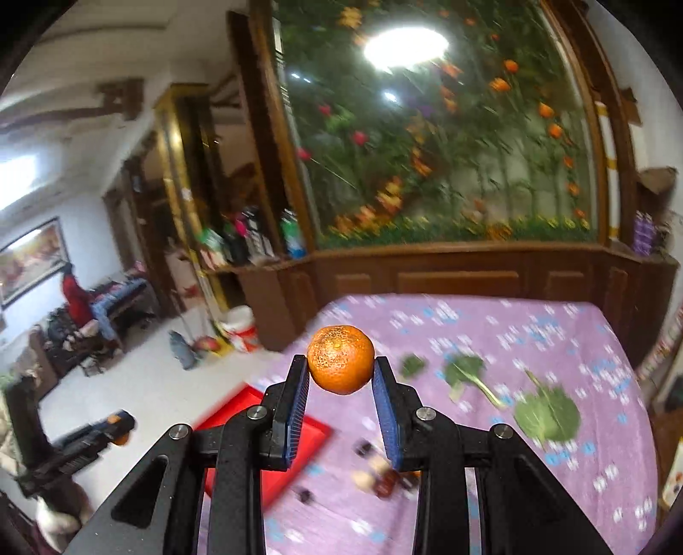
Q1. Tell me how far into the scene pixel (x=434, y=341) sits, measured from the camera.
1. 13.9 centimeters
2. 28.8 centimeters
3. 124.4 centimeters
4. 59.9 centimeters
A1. 4. 59.9 centimeters

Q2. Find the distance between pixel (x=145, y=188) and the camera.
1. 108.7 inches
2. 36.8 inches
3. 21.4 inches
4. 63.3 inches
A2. 1. 108.7 inches

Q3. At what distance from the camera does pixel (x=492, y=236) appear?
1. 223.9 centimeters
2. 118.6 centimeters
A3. 2. 118.6 centimeters

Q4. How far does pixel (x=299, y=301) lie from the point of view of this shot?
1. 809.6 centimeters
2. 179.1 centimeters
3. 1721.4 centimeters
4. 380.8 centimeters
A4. 2. 179.1 centimeters

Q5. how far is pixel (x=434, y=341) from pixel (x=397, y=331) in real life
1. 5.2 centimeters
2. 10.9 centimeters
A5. 2. 10.9 centimeters

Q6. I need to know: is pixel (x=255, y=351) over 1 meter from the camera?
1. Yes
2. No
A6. 1. Yes

